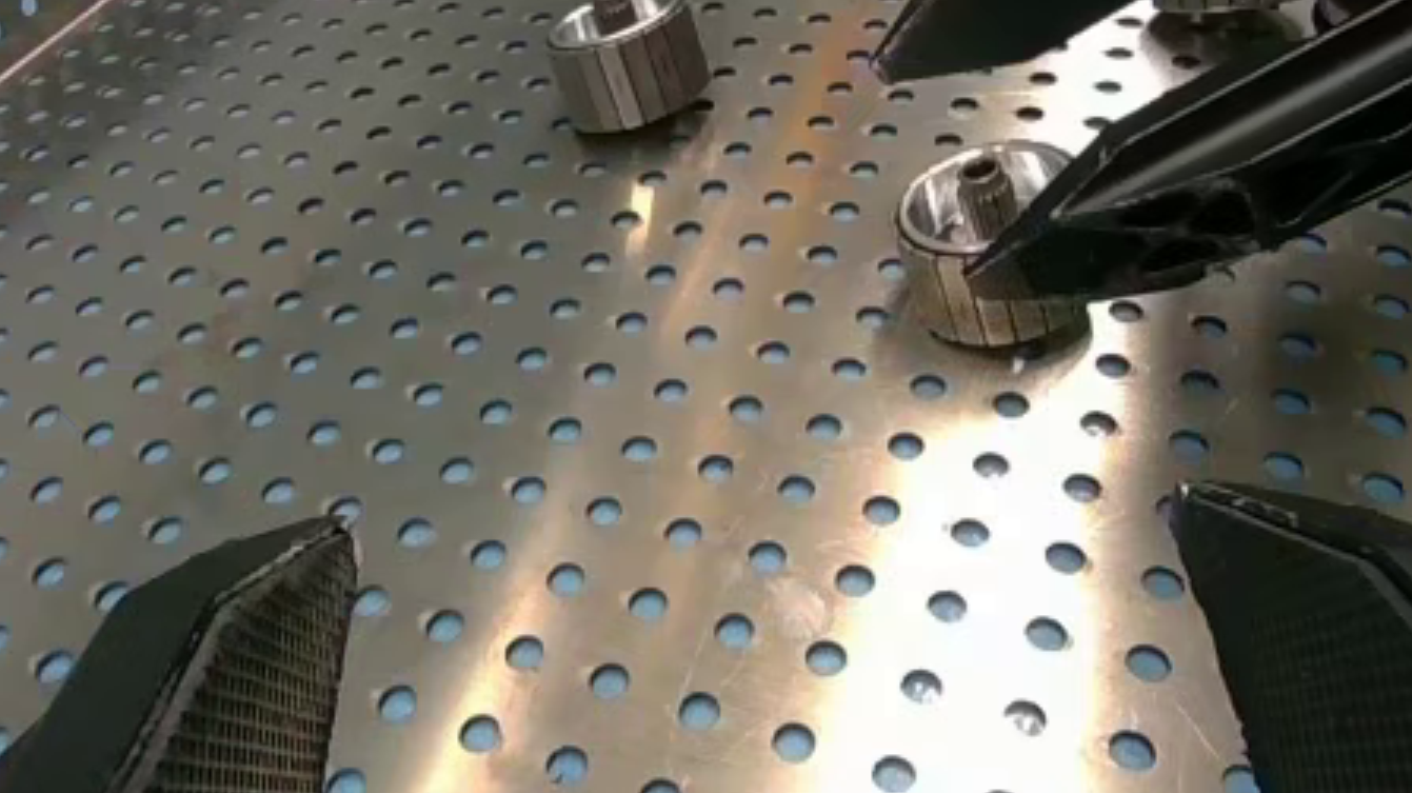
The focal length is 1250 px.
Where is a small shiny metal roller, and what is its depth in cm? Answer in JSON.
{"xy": [627, 48], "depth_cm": 27.7}
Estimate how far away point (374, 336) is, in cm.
24.4
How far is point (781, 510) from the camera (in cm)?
20.3
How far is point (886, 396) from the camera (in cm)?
21.7
